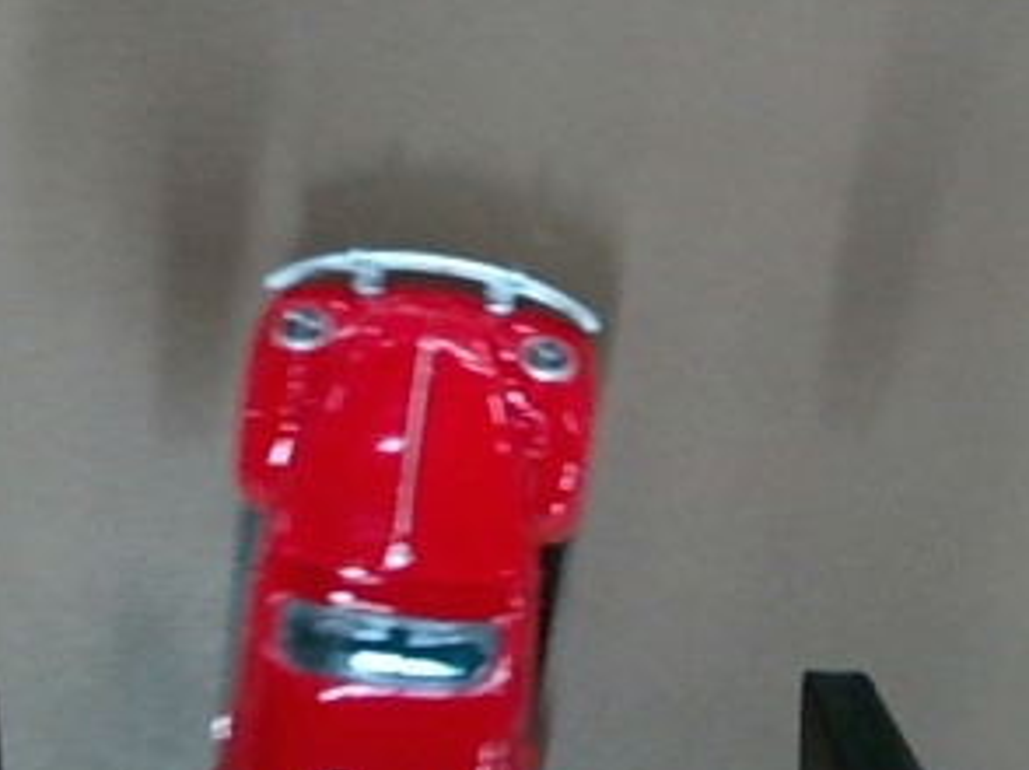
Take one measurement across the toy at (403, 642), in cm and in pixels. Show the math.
Real size ≈ 3.8 cm
Edge pixels: (241, 622), (539, 659)
Apparent size = √((539 − 241)² + (659 − 622)²) = 300 px
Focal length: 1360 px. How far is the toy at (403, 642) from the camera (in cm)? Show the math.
Distance = focal length × real size / apparent size = 1360 × 3.8 / 300 = 17.2 cm
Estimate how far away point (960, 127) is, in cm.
18.4
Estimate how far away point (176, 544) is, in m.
0.197
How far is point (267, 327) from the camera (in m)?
0.175
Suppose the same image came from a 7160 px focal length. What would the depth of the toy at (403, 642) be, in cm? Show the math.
Distance = focal length × real size / apparent size = 7160 × 3.8 / 300 = 90.7 cm
